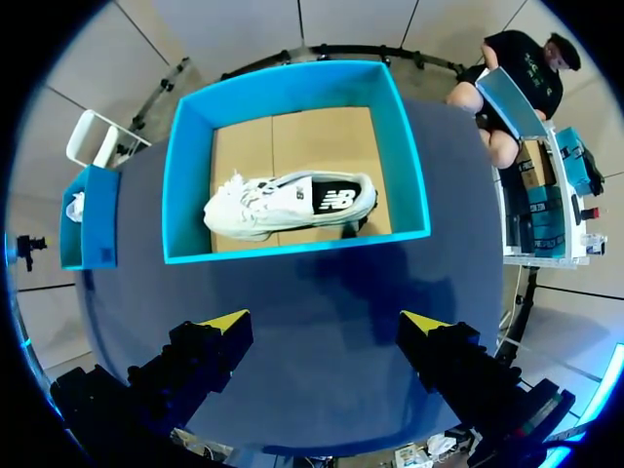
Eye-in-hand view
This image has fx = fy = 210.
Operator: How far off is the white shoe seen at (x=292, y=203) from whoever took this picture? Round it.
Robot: 27 centimetres
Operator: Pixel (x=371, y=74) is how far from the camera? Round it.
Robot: 27 centimetres
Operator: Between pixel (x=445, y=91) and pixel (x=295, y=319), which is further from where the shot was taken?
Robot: pixel (x=445, y=91)
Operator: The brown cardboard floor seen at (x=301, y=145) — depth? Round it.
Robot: 37 centimetres
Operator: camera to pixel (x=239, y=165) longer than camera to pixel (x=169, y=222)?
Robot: yep
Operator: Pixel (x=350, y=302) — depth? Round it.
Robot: 37 centimetres
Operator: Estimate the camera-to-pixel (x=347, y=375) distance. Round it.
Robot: 37 centimetres
